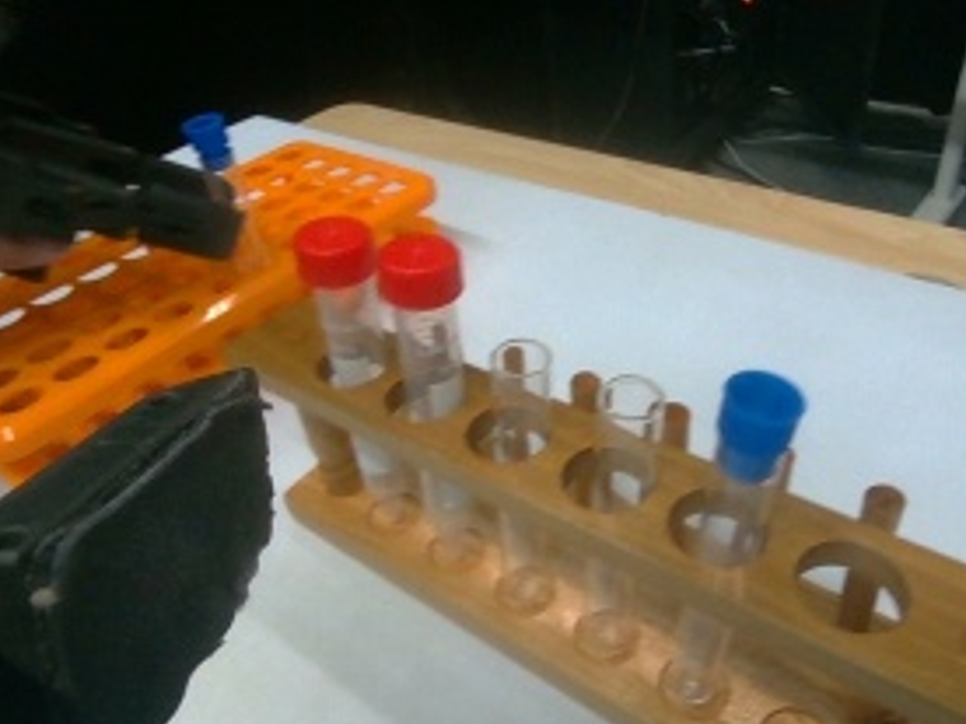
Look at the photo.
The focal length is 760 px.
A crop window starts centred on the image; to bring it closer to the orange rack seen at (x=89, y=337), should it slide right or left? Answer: Left.
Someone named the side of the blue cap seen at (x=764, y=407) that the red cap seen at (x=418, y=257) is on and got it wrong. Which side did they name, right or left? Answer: Right.
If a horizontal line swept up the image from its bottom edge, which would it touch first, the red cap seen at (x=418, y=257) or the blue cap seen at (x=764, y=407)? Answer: The blue cap.
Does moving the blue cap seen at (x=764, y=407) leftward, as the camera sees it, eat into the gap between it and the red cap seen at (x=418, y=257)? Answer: Yes.
